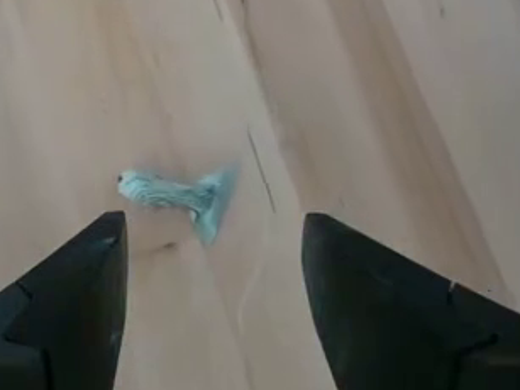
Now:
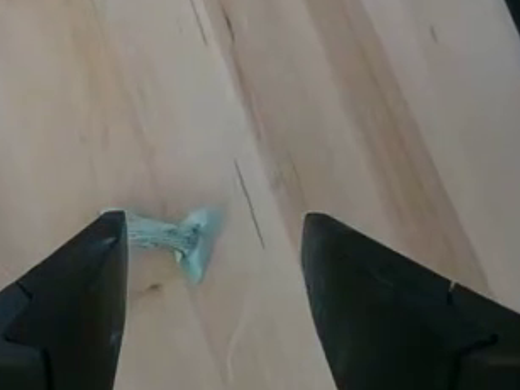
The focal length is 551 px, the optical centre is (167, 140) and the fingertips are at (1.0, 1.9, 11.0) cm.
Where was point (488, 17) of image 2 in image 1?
out of view
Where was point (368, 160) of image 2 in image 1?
[375, 129]
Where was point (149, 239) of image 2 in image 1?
[166, 198]
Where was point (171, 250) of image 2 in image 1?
[185, 210]
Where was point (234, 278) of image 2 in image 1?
[246, 237]
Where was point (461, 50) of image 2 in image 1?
[470, 26]
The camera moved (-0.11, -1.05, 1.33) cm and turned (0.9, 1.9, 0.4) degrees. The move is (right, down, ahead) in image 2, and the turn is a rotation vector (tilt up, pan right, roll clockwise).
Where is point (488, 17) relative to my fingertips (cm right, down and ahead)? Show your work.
Same point in image 1: out of view, so can't triangulate
Estimated depth ≈ 25.7 cm
Right of the camera ≈ 15.2 cm
Down from the camera ≈ -5.8 cm
From the fingertips = (right, down, depth) − fingertips = (15.2, -5.8, 25.7) − (1.0, 1.9, 11.0) = (14.2, -7.7, 14.7) cm
Between the fingers? no
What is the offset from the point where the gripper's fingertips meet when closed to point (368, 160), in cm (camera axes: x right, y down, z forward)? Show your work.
Same point in image 1: (375, 129)
Lens distortion: small
Corrected for the turn = (375, 129) rotated by (-0.9, -1.9, -0.4) degrees = (354, 136)
Shift in y = 136 − 160 = -24 px
Pixels from centre = 136 − 140 = -4 px
Depth = (focal length × move down − pixels from centre × move ahead) ÷ shift = (551 × (-1.05) − (-4) × 1.33) ÷ (-24) = (-578.55 − (-5.32)) ÷ (-24) = -573.23 ÷ (-24) = 23.9 cm
Right of the camera = (x − centre x) × depth ÷ focal length = (368 − 167) × 23.9 ÷ 551 = 8.7 cm
Down from the camera = (y − centre y) × depth ÷ focal length = (160 − 140) × 23.9 ÷ 551 = 0.9 cm
From the fingertips = (right, down, depth) − fingertips = (8.7, 0.9, 23.9) − (1.0, 1.9, 11.0) = (7.7, -1.0, 12.9) cm
Between the fingers? no
